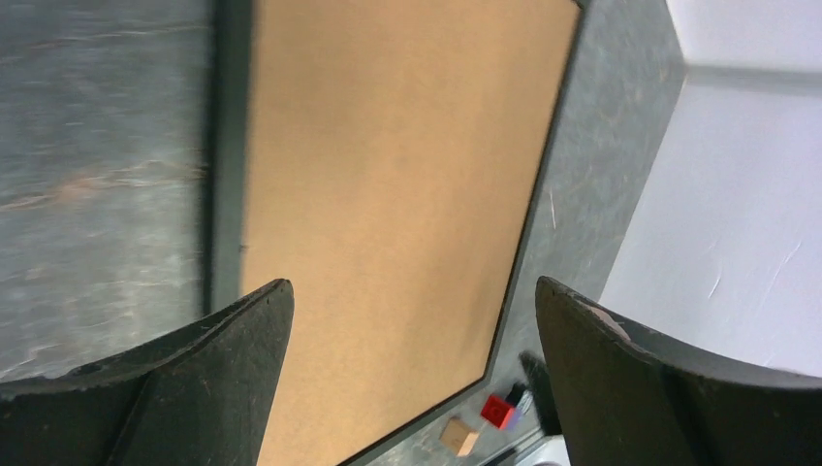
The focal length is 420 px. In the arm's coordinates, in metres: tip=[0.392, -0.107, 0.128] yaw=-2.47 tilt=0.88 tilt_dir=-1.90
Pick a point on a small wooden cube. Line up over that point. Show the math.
Small wooden cube: pixel (458, 437)
Going straight down, the gripper lands at: (252, 200)
Error right in the image ~ 0.187 m
Error up in the image ~ -0.352 m
Image right, in the arm's axes = (cos(yaw), sin(yaw)) = (cos(-2.47), sin(-2.47)) = (-0.783, -0.622)
Image up, in the arm's axes = (-sin(yaw), cos(yaw)) = (0.622, -0.783)
Move = error right * image right + error up * image up = 0.187 * (-0.783, -0.622) + (-0.352) * (0.622, -0.783) = (-0.365, 0.159) m
Goal = tip + move = (0.392, -0.107) + (-0.365, 0.159) = (0.027, 0.052) m
Distance to move = sqrt((-0.365)**2 + 0.159**2) = 0.398 m
Lined up before moving (within 0.02 m)? 0.398 >= 0.02, so no
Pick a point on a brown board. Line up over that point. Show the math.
Brown board: pixel (403, 87)
Going straight down, the gripper lands at: (252, 200)
Error right in the image ~ 0.111 m
Error up in the image ~ 0.048 m
Image right, in the arm's axes = (cos(yaw), sin(yaw)) = (cos(-2.47), sin(-2.47)) = (-0.783, -0.622)
Image up, in the arm's axes = (-sin(yaw), cos(yaw)) = (0.622, -0.783)
Move = error right * image right + error up * image up = 0.111 * (-0.783, -0.622) + 0.048 * (0.622, -0.783) = (-0.057, -0.107) m
Goal = tip + move = (0.392, -0.107) + (-0.057, -0.107) = (0.335, -0.214) m
Distance to move = sqrt((-0.057)**2 + (-0.107)**2) = 0.121 m
Lined up before moving (within 0.02 m)? 0.121 >= 0.02, so no
